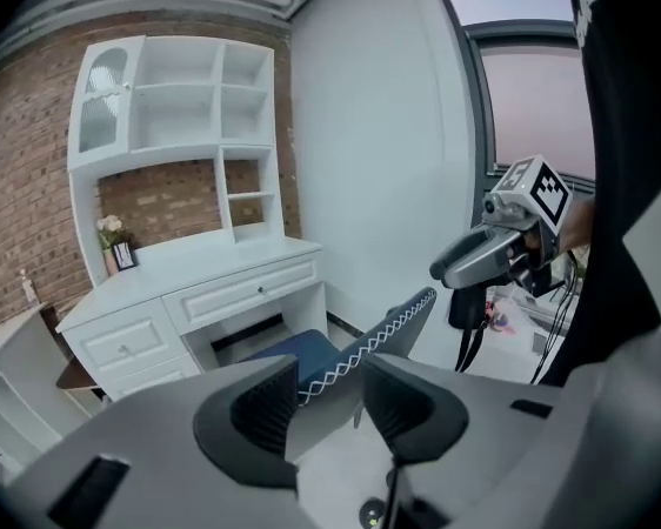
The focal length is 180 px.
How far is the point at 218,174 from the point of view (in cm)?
77.4

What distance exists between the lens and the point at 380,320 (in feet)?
3.46

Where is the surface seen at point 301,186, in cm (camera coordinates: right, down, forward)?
(-22.2, -60.5, 130.0)

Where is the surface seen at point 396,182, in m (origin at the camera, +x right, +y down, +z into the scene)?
(0.307, -0.382, 0.758)

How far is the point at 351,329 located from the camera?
126.1 centimetres

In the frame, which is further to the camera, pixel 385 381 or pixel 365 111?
pixel 365 111

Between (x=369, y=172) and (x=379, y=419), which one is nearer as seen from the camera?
(x=379, y=419)

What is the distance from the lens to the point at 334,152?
3.200 feet

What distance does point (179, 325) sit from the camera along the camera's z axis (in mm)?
439

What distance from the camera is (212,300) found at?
504mm

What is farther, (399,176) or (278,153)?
(278,153)

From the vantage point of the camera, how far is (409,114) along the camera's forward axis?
59.4 centimetres

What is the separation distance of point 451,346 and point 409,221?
64.2cm

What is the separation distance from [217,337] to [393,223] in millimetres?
1380

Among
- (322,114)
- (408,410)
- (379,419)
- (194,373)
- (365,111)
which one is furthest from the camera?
(322,114)

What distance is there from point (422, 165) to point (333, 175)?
1.827 ft

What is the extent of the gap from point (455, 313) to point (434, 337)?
180 millimetres

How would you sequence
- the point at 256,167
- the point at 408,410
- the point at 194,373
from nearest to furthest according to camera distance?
1. the point at 408,410
2. the point at 194,373
3. the point at 256,167

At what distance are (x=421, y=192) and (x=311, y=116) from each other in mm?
941

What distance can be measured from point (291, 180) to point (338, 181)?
468mm

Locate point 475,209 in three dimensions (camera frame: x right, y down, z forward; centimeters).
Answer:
(69.6, -26.8, 69.7)

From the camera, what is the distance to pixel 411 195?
0.73 m

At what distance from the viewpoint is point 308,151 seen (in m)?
1.13
